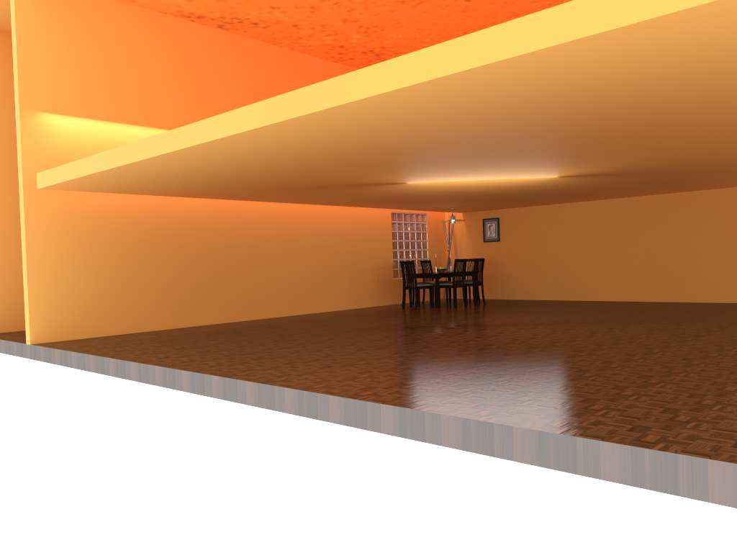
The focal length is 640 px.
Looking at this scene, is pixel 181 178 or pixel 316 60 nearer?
pixel 181 178

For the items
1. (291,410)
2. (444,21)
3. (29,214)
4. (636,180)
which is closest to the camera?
(291,410)

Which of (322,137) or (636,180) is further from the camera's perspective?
(636,180)

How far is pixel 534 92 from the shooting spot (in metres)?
3.58

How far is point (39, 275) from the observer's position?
7304 millimetres

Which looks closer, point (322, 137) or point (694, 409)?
point (694, 409)

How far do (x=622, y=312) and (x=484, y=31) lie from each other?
6.45 m

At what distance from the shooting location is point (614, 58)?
9.88 feet

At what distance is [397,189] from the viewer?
8104 millimetres

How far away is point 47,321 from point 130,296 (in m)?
1.04

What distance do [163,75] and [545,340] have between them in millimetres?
5997

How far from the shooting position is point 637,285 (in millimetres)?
10446

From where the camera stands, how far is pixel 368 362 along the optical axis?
5075mm

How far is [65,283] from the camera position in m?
7.51

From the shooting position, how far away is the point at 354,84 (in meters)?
3.62

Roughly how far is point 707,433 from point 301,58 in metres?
8.94

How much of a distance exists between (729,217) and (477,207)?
3977 mm

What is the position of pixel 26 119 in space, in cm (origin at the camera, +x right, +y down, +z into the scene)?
(-387, -177, 722)

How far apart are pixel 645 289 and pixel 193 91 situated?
760 centimetres

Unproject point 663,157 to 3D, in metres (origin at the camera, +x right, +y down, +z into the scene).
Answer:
(2.86, -1.16, 6.20)

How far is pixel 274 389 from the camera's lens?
13.9 ft

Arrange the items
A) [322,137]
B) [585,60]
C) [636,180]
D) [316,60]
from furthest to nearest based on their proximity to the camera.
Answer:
[316,60] → [636,180] → [322,137] → [585,60]

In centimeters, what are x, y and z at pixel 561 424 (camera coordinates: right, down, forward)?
(91, 70, 301)
